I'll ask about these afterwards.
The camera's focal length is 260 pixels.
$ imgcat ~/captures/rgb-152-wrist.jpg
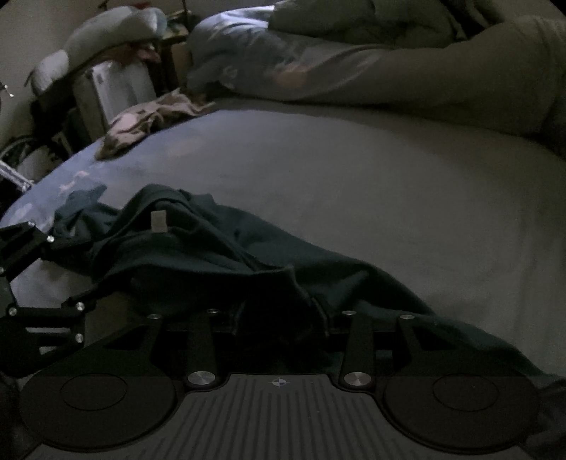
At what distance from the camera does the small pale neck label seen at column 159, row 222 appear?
0.166 m.
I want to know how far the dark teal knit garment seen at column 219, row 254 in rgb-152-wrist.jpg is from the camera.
0.156 m.
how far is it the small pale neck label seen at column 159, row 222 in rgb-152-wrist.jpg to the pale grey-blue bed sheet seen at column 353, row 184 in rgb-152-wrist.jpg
0.240 m.
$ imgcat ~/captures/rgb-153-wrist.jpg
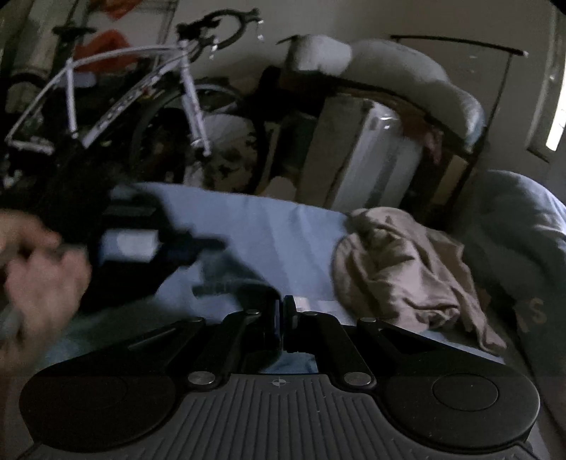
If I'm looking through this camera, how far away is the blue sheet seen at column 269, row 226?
0.455 m.
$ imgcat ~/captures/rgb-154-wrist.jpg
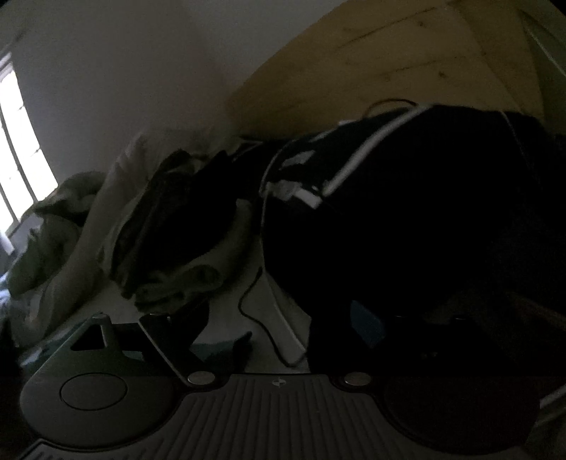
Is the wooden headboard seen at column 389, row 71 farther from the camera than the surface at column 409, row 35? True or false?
True.
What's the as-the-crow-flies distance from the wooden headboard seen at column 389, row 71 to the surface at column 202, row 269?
0.515 m.
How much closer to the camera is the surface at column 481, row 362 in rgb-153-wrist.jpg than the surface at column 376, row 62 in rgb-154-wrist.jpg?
0.389 m.
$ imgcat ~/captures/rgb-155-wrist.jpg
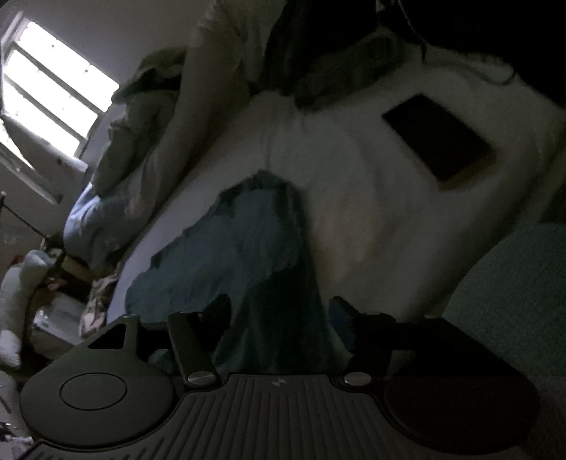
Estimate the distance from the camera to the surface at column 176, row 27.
0.953 m.
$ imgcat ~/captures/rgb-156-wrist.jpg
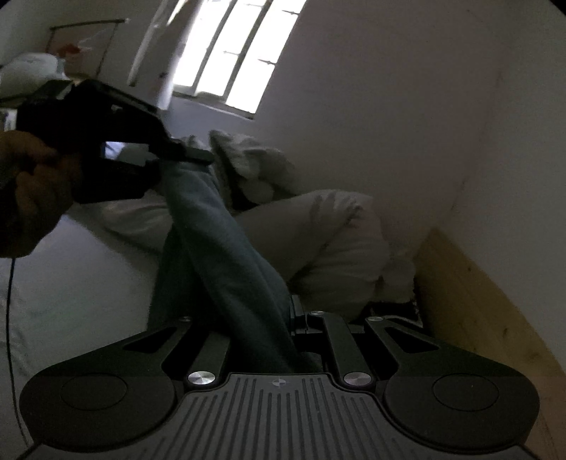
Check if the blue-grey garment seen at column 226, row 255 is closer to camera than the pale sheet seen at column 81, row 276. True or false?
True.
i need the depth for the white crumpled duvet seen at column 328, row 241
0.844 m.
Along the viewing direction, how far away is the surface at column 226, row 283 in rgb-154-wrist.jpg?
0.448 m.
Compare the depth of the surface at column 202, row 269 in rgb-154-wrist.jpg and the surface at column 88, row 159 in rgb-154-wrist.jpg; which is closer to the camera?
The surface at column 202, row 269 in rgb-154-wrist.jpg.
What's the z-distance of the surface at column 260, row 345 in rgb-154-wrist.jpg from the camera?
0.292 m.
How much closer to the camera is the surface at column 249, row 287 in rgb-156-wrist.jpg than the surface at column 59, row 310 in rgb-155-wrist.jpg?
0.964 m.
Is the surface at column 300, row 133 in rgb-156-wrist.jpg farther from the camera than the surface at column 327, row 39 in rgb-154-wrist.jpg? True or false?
True.
